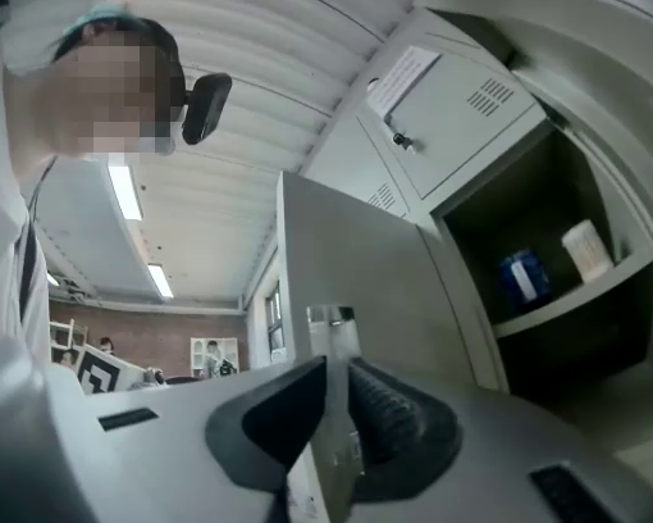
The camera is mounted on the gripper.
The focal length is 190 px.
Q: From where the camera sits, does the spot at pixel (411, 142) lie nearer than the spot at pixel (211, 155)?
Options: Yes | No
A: Yes
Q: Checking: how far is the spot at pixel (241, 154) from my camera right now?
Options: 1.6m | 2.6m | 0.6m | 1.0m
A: 1.6m
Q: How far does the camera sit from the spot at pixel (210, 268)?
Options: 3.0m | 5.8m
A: 3.0m
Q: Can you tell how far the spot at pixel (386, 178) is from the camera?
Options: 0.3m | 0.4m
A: 0.4m
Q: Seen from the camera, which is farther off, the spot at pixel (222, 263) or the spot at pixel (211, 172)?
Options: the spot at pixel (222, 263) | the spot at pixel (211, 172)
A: the spot at pixel (222, 263)
